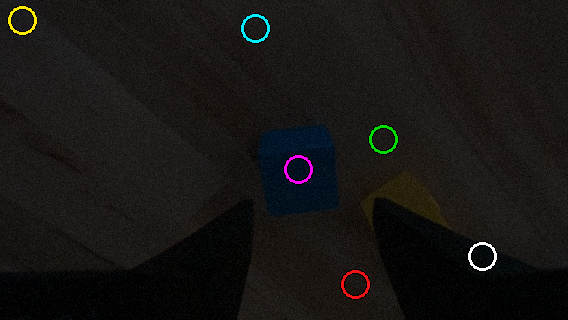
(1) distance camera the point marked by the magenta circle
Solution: 5 in
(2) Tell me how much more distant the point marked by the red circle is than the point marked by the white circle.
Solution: 5 in
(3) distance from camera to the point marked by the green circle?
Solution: 6 in
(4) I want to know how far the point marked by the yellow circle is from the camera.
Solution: 5 in
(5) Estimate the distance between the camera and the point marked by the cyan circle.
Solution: 5 in
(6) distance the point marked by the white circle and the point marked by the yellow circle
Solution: 7 in
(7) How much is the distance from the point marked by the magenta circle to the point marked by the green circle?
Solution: 2 in
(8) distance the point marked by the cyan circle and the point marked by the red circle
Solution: 6 in
